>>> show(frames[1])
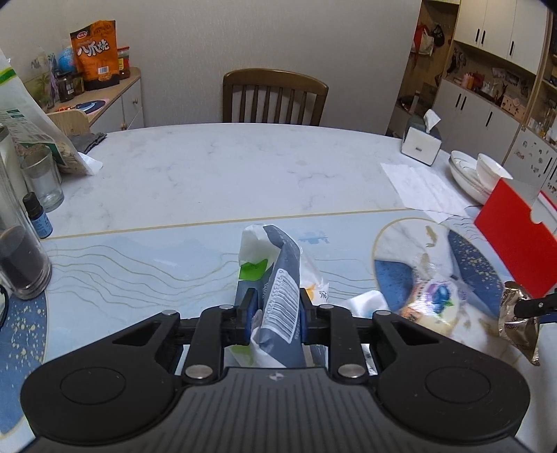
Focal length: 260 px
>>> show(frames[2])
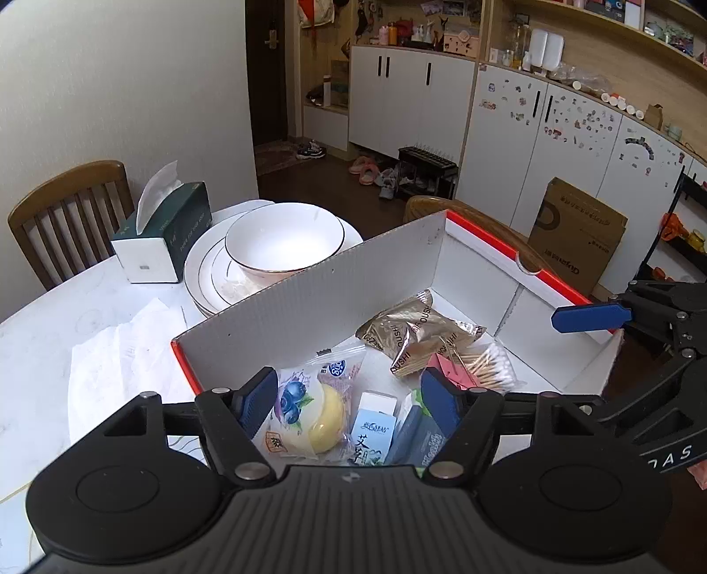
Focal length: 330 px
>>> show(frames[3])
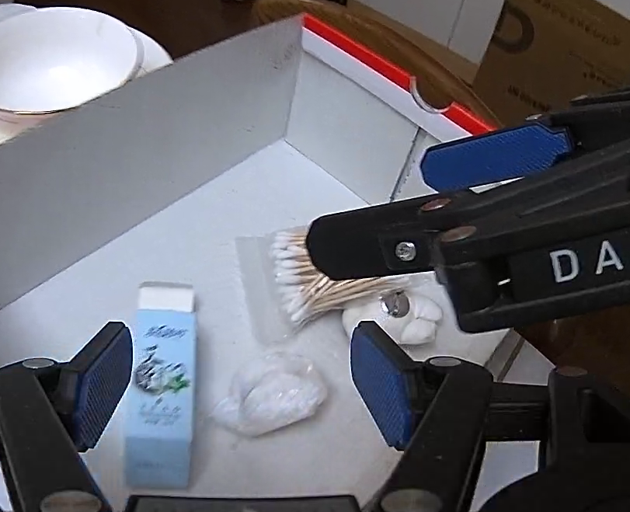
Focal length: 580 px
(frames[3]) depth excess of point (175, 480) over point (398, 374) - 13.9 cm
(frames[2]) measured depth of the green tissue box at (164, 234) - 33.7 cm
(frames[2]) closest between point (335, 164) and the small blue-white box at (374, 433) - the small blue-white box at (374, 433)
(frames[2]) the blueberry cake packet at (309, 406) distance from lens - 22.1 cm
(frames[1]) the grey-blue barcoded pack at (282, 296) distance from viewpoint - 11.3 cm
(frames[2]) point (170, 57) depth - 72.0 cm
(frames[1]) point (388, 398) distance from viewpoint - 4.6 cm
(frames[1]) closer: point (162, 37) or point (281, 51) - point (162, 37)
